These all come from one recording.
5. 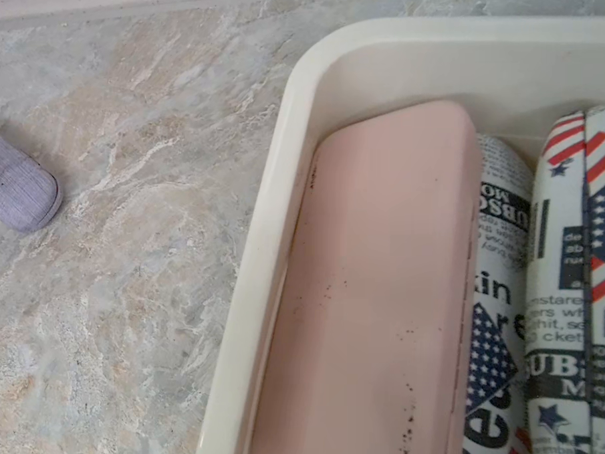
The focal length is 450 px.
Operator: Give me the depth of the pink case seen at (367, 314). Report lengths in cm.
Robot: 18.8 centimeters.
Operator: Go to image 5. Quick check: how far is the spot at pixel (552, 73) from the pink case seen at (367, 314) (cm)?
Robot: 13.3 centimeters.
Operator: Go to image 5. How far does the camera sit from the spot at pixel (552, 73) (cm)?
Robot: 24.4 centimeters.
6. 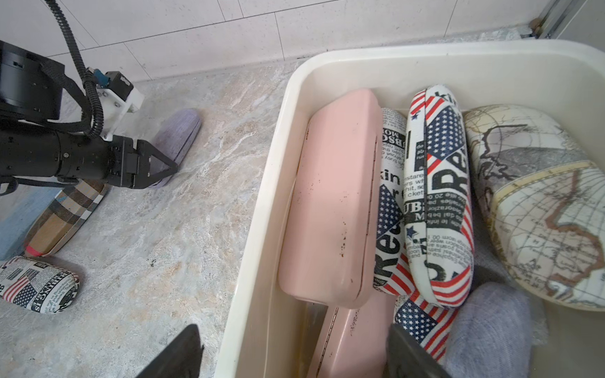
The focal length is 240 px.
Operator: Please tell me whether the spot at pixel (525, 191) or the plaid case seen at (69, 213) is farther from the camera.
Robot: The plaid case seen at (69, 213).
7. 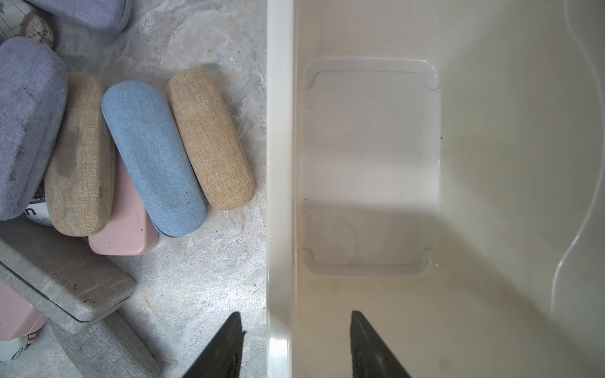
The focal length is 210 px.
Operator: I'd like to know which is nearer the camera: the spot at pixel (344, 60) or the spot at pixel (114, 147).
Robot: The spot at pixel (114, 147).
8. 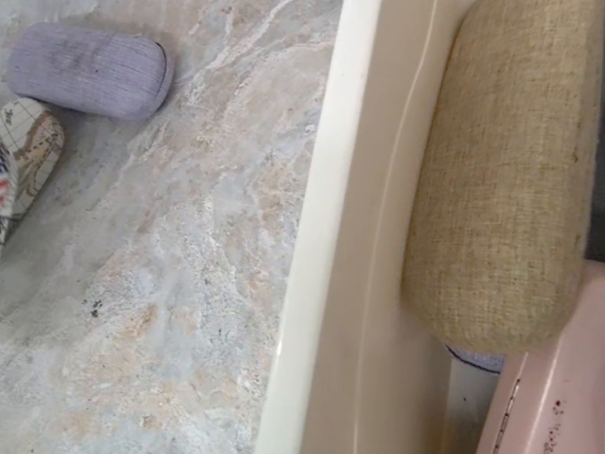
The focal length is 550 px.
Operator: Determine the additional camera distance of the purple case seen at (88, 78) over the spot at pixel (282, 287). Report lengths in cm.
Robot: 6.8 centimeters.
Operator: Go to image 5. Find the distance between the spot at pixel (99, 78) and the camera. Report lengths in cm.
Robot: 45.7 centimeters.
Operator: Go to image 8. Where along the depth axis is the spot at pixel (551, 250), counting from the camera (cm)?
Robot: 17.5 centimeters.
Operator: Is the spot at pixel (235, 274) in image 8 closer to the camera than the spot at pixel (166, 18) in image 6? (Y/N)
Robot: Y.
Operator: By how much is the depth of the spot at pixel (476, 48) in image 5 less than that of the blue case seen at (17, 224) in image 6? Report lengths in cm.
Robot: 15.5 centimeters.
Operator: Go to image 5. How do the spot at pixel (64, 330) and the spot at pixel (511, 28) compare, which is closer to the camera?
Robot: The spot at pixel (511, 28).
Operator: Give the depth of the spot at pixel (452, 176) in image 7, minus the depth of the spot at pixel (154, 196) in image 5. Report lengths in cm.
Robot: -13.2 centimeters.
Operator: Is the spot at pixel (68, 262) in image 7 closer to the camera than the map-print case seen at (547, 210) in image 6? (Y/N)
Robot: N.
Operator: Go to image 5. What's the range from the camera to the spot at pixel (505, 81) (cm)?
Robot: 24.8 centimeters.
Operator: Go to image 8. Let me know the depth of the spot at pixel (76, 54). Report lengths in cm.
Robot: 43.5 centimeters.
